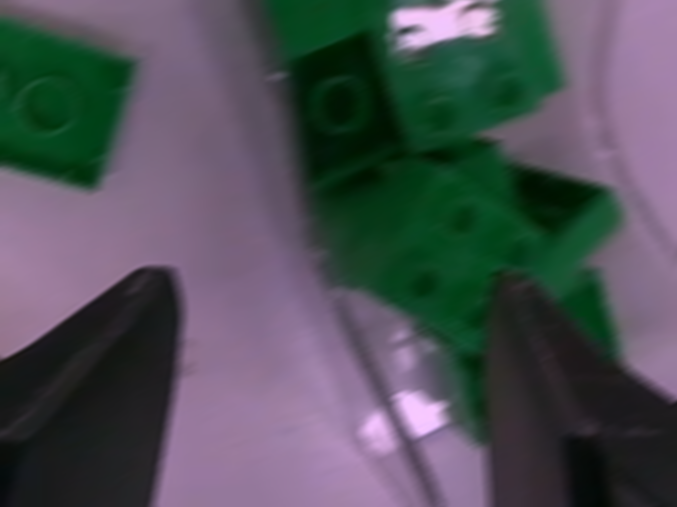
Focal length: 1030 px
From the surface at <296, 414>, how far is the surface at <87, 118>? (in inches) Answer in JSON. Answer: {"estimate_in": 3.9}
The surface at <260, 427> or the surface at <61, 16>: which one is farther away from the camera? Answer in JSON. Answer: {"estimate": "surface at <260, 427>"}
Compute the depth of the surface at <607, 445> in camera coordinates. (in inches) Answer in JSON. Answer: {"estimate_in": 3.3}
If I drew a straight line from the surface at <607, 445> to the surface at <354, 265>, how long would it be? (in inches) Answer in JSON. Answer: {"estimate_in": 6.1}
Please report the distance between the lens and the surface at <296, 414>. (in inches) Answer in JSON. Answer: {"estimate_in": 11.0}
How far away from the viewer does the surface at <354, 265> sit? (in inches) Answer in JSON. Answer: {"estimate_in": 9.3}
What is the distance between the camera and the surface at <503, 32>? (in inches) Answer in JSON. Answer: {"estimate_in": 8.9}
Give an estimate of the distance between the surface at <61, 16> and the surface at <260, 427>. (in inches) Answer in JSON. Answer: {"estimate_in": 4.6}
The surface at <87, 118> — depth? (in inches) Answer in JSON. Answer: {"estimate_in": 9.1}
